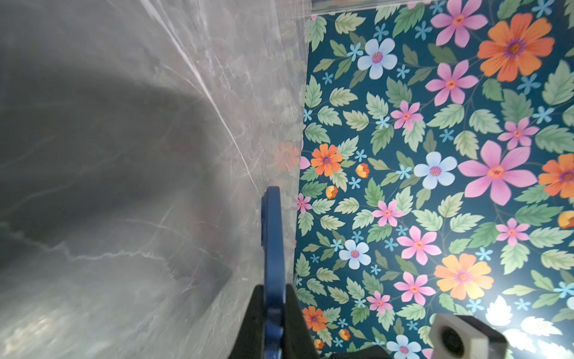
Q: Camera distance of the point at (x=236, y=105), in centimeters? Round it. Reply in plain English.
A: The camera sees the point at (x=236, y=105) at a depth of 19 centimeters.
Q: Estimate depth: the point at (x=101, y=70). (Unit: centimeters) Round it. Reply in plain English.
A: The depth of the point at (x=101, y=70) is 8 centimeters.
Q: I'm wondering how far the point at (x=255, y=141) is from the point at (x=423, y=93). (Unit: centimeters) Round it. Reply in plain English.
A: Going straight from the point at (x=423, y=93) to the point at (x=255, y=141) covers 47 centimeters.
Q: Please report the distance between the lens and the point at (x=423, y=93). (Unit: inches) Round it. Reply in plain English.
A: From the lens, the point at (x=423, y=93) is about 19 inches away.
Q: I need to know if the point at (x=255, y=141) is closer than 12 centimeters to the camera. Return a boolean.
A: false
